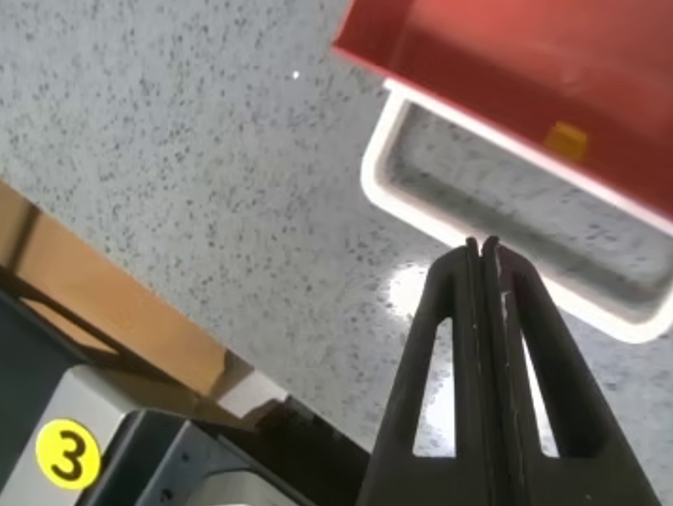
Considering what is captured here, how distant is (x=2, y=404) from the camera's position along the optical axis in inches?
17.83

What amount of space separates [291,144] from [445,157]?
0.268 ft

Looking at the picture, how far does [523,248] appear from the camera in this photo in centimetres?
28.6

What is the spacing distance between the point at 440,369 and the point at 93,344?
268mm

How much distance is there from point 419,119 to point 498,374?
0.228 meters

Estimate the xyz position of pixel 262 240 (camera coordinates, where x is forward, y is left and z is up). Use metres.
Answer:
(0.339, 0.038, 0.006)

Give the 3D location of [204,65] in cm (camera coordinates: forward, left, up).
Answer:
(33.9, 6.7, 9.7)

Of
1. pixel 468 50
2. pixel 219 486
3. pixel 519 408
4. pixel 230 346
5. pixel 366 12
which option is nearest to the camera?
pixel 519 408

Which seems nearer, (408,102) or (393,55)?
(408,102)

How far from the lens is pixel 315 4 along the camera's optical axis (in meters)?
0.312

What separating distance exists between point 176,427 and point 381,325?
0.635 feet

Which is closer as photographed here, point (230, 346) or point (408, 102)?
point (408, 102)

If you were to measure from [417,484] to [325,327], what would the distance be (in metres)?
0.261

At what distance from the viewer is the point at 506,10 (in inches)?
10.82

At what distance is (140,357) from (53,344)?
0.187ft

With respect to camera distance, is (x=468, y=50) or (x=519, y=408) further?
(x=468, y=50)

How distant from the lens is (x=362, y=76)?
1.006ft

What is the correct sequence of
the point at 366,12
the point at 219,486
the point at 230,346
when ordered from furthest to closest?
the point at 219,486, the point at 230,346, the point at 366,12

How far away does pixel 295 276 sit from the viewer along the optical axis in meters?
0.334

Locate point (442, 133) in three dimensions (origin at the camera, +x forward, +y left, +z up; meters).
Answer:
(0.295, -0.051, 0.057)

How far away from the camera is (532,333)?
0.098 m

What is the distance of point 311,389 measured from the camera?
0.340 m

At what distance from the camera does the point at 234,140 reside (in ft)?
1.110
